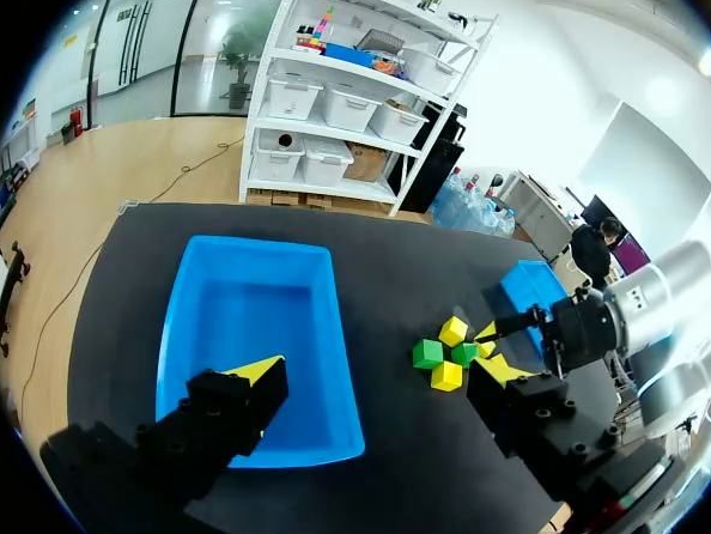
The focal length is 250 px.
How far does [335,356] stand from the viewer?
0.223 metres

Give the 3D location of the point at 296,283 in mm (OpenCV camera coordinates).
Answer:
(-78, 21, 326)

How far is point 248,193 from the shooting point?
147.9 cm

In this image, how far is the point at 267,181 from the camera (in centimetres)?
142.3

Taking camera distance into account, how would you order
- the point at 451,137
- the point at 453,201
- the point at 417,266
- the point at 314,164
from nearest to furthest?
the point at 417,266 < the point at 314,164 < the point at 451,137 < the point at 453,201

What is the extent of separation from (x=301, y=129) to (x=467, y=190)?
1.326 m

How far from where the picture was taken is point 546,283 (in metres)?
0.520

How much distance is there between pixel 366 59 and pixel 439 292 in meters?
1.313

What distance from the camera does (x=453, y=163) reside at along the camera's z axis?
1.701 m

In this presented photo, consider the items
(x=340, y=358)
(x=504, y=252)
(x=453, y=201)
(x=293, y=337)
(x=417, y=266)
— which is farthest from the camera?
(x=453, y=201)

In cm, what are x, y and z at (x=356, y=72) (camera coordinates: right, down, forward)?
(-2.1, -102.2, 103.7)

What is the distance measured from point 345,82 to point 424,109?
0.618 metres

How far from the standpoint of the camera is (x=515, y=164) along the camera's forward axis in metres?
2.194

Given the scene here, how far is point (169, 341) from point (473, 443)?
370 mm

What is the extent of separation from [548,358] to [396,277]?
26.7cm

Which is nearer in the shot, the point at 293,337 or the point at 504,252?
the point at 293,337

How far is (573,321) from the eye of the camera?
0.615 feet

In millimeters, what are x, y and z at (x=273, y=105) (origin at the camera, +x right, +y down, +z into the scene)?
(-461, -864, 1110)

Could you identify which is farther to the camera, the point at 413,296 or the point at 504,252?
the point at 504,252

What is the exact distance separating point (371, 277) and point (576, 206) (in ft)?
10.971

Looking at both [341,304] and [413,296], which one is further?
[413,296]

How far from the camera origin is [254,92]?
0.976 metres

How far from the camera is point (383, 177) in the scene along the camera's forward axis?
6.242 feet
